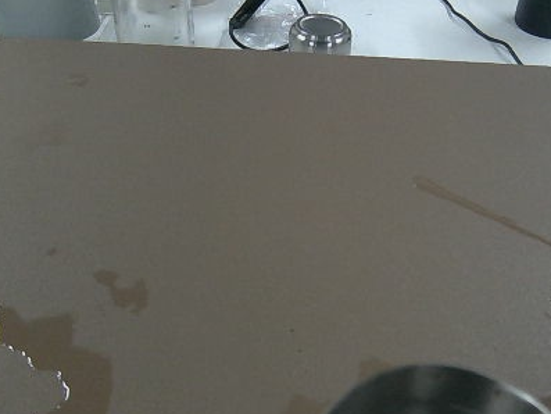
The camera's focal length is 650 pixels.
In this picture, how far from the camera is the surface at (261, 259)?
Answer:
29.5 cm
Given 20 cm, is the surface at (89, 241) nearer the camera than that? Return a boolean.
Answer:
false
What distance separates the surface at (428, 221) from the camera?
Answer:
31.5 cm
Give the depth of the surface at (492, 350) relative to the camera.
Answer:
25.7 cm
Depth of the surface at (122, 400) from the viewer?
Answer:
24.0 cm
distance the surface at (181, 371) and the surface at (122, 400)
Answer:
2.3 cm
